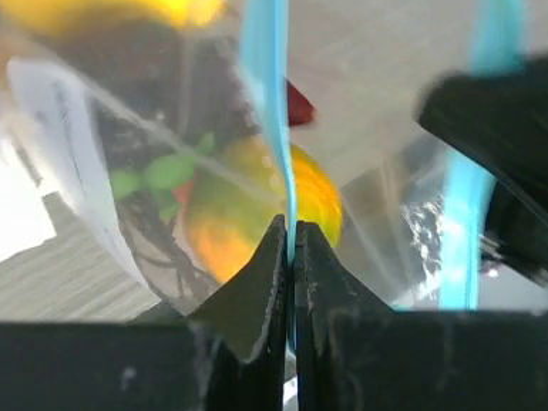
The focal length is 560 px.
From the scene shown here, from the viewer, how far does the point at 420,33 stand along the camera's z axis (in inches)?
17.64

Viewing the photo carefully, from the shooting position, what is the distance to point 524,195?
5.84 inches

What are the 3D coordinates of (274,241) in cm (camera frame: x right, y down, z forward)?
(0.0, 0.8, 12.5)

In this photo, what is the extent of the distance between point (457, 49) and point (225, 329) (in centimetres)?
45.5

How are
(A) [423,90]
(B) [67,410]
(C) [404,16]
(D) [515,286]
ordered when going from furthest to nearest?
(D) [515,286] → (A) [423,90] → (C) [404,16] → (B) [67,410]

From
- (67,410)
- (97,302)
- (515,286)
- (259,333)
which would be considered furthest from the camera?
(515,286)

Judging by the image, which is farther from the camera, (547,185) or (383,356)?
(547,185)

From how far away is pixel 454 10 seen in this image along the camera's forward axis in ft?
1.496

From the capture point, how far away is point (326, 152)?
448 mm

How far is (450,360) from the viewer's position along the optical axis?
33mm

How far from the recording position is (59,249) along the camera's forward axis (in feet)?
1.224

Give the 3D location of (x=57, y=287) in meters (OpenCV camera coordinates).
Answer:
(-0.142, 0.054, 0.383)

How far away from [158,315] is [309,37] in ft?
0.770

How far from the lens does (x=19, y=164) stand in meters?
0.286

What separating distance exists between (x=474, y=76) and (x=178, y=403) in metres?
0.136

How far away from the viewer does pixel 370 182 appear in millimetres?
482

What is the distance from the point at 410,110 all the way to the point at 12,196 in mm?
321

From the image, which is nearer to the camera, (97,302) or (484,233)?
(97,302)

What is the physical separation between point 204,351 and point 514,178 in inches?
5.31

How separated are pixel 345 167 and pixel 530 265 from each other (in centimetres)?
16.9

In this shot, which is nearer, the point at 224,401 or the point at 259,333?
the point at 224,401

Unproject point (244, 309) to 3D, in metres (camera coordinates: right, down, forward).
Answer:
(-0.004, 0.016, 0.088)

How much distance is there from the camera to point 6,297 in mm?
369
